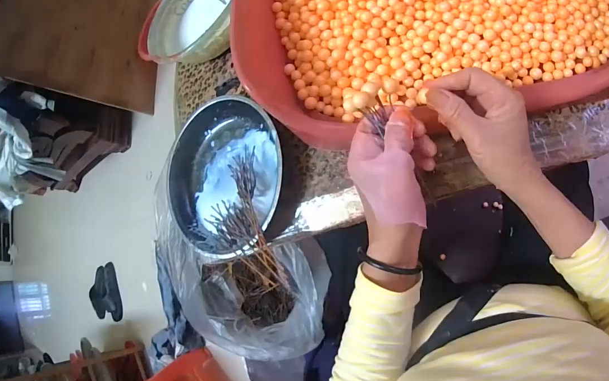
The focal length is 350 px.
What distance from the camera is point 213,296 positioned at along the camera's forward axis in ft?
2.79

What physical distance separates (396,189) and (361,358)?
0.564 feet

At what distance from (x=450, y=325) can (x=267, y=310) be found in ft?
2.23

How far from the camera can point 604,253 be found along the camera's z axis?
0.23 metres

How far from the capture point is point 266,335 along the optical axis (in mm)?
827

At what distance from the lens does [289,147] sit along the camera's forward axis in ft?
1.45

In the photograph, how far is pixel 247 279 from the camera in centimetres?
92.5

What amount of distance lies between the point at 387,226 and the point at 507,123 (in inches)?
5.35

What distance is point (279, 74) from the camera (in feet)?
1.33

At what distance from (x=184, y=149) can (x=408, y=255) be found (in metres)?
0.36

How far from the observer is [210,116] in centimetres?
48.0

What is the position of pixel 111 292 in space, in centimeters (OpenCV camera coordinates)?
(-95.4, 42.4, 140.4)

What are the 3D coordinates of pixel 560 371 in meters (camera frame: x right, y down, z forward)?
(0.178, 0.134, 0.173)

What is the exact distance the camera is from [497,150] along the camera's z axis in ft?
0.83

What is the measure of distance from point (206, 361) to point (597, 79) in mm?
1212

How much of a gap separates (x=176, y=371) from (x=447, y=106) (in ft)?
3.56

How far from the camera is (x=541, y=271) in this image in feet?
1.21

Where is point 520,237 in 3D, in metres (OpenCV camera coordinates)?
(0.292, 0.063, 0.402)
